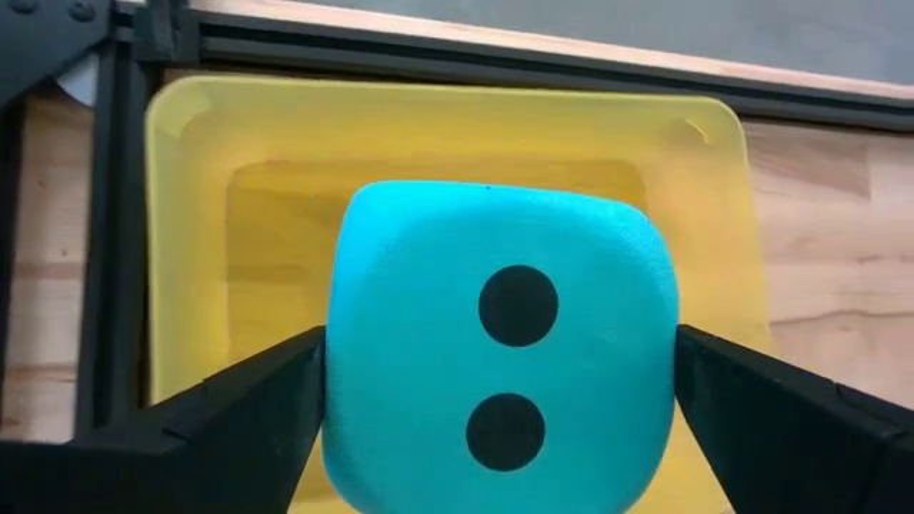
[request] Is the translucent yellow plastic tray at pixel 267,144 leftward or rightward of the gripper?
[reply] Hmm, left.
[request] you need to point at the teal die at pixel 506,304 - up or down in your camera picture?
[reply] That's a move up.
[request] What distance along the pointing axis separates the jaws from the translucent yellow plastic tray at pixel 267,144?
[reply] Still 12.5 centimeters.
